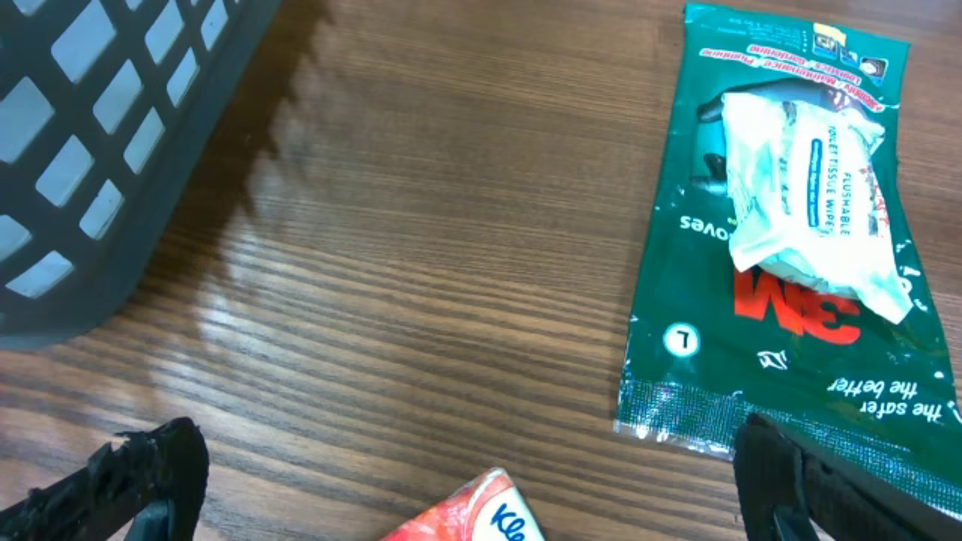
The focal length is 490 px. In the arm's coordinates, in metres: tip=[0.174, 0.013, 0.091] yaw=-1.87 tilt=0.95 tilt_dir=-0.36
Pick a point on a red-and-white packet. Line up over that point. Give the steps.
Red-and-white packet: at (486, 513)
Going straight down, the gripper lands at: (455, 486)
Gap right in the picture ~ 0.011 m
Gap up in the picture ~ -0.009 m
Picture right, in the arm's axes = (cos(yaw), sin(yaw)) = (cos(-1.87), sin(-1.87)) = (-0.295, -0.956)
Picture up, in the arm's axes = (-sin(yaw), cos(yaw)) = (0.956, -0.295)
Move = gap right * picture right + gap up * picture up = 0.011 * (-0.295, -0.956) + (-0.009) * (0.956, -0.295) = (-0.012, -0.008) m
Goal = tip + move = (0.174, 0.013) + (-0.012, -0.008) = (0.162, 0.005) m
Length of the move = sqrt((-0.012)**2 + (-0.008)**2) = 0.014 m
Already lined up (within 0.02 m)? 0.014 < 0.02, so yes
